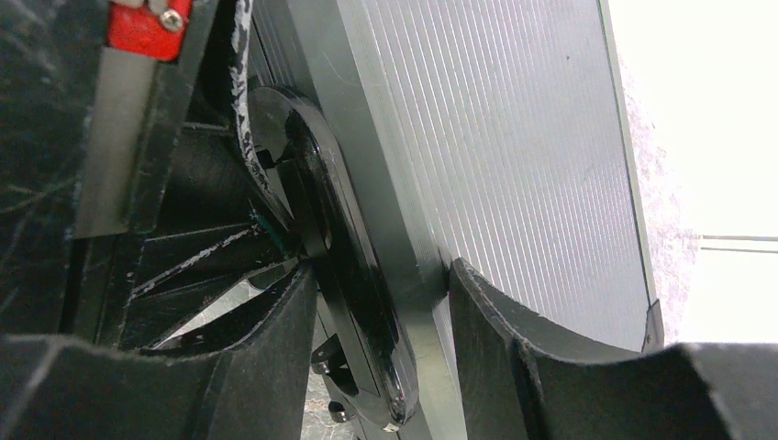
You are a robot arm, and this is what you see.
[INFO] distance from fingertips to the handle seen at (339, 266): 2.5 centimeters
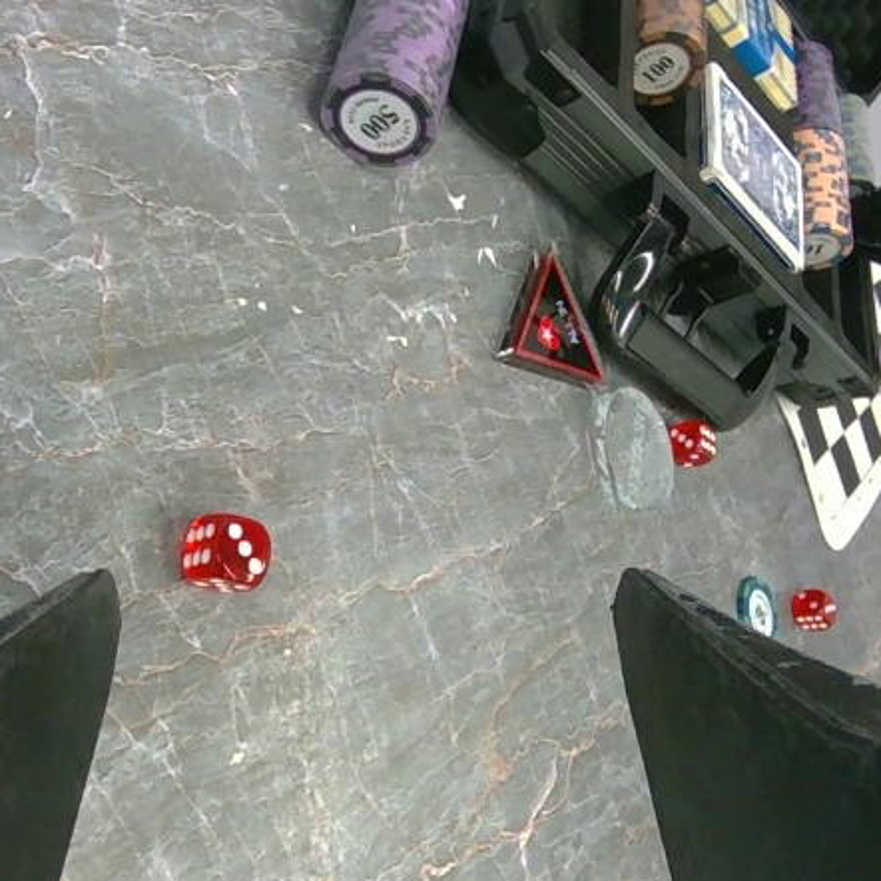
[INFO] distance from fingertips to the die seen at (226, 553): 8.1 centimeters
